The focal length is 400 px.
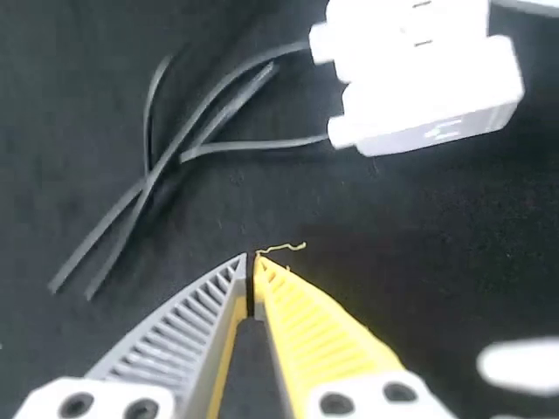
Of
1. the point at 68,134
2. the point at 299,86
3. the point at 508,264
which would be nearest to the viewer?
the point at 508,264

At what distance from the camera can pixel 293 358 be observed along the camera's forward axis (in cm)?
8.8

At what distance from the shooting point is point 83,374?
0.551 feet

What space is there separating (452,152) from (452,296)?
5.1cm

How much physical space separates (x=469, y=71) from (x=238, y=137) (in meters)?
0.088

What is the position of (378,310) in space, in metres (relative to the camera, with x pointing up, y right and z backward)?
(-0.037, 0.038, -0.141)

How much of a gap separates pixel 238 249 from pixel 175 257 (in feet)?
0.093

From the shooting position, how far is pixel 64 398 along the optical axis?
0.071 metres

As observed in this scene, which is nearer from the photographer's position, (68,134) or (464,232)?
(464,232)

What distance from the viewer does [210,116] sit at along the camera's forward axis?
17.3cm

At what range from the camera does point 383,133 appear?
12.8cm

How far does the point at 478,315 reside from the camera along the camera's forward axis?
13.2 centimetres

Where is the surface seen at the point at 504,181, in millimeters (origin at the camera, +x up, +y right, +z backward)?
(8, 80, -137)

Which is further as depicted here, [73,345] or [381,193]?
[73,345]

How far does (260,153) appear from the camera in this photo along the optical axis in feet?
0.536

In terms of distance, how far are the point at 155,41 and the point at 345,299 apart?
14.4 centimetres

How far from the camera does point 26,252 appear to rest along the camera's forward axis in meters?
0.188

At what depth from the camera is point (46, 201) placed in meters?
0.189

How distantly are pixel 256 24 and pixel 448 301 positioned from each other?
0.136 meters

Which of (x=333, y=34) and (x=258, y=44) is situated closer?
(x=333, y=34)

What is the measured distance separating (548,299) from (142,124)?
0.171 meters

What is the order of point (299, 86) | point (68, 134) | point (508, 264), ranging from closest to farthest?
point (508, 264) < point (299, 86) < point (68, 134)

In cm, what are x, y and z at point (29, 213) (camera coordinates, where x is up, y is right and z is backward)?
(-0.4, -11.5, -19.1)
